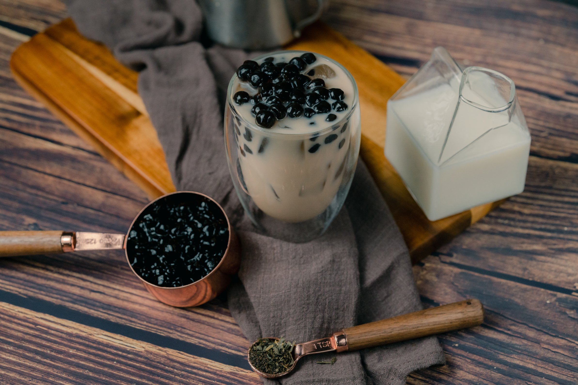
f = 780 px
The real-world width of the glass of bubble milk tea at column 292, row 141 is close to 8.2 centimetres.
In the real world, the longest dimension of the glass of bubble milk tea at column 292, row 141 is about 11.7 centimetres.
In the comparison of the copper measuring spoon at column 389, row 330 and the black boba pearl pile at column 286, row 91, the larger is the copper measuring spoon.
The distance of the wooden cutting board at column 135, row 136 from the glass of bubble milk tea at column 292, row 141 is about 17.6 centimetres.
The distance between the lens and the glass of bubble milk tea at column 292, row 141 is 46.0 centimetres.
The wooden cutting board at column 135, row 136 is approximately 16.1 centimetres in width.
